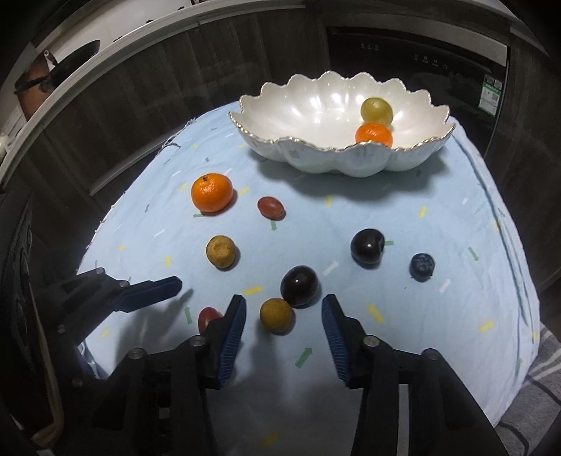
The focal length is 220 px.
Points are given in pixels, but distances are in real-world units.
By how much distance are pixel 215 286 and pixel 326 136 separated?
238mm

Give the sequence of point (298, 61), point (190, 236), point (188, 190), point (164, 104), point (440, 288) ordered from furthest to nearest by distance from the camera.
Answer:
point (298, 61)
point (164, 104)
point (188, 190)
point (190, 236)
point (440, 288)

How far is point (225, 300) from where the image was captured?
161mm

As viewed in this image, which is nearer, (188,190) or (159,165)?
(188,190)

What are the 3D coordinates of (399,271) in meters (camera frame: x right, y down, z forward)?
(0.090, 0.023, 0.149)

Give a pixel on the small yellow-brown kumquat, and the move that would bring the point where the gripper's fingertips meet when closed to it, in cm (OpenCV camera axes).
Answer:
(276, 315), offset (-0.6, 1.0, 0.2)

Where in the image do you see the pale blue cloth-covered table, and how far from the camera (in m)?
(438,316), 0.121 m

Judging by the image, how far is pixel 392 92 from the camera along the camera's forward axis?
255 millimetres

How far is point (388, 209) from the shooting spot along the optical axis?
0.18 m

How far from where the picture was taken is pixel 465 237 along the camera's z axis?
0.484 ft

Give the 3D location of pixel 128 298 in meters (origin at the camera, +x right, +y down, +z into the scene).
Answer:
(-0.106, 0.039, 0.116)

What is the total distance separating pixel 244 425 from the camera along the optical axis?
0.10m

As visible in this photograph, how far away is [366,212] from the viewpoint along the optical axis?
18.8 centimetres

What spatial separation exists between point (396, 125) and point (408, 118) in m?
0.02

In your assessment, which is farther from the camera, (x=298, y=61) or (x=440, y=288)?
(x=298, y=61)

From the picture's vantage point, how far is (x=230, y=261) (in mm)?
173

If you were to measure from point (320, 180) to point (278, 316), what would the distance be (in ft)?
0.50

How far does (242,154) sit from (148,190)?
0.516 feet

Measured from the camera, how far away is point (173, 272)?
186mm
